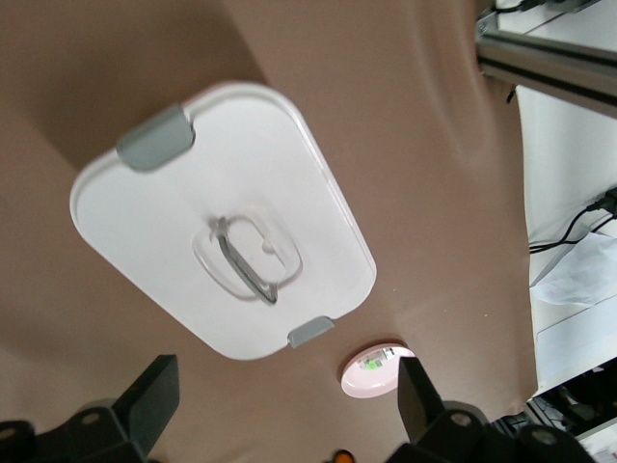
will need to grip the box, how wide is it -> 0.237 meters
